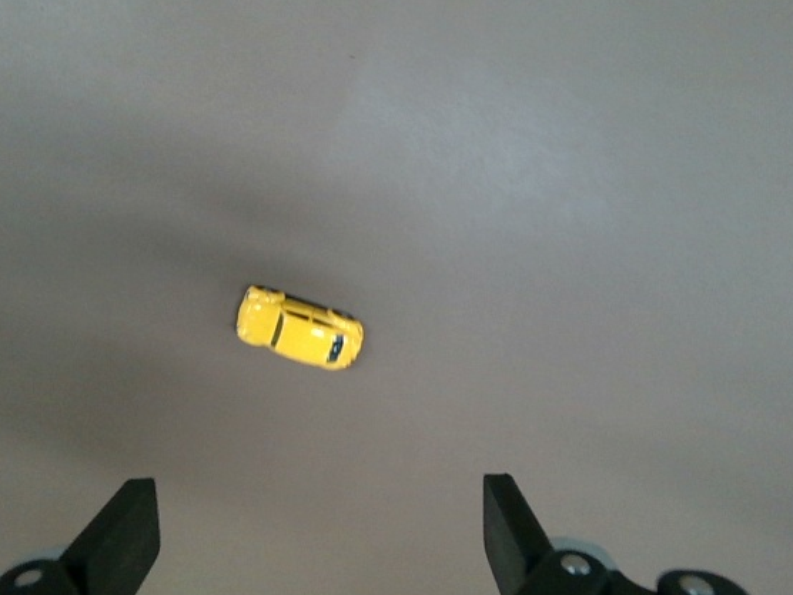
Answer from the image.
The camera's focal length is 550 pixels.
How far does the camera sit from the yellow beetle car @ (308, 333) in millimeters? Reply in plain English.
The estimated depth of the yellow beetle car @ (308, 333) from the camera is 443 mm.

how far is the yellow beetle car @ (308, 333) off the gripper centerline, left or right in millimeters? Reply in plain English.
Relative to the jaws, the side-to-side position of the yellow beetle car @ (308, 333) is 27 mm left.

